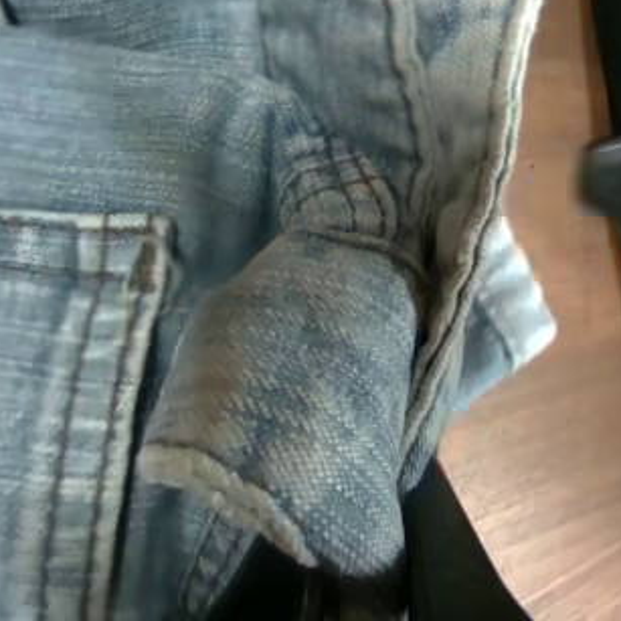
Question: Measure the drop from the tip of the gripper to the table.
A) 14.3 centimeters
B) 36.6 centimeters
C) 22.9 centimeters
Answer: A) 14.3 centimeters

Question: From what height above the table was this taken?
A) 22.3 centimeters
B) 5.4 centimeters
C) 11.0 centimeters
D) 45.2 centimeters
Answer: A) 22.3 centimeters

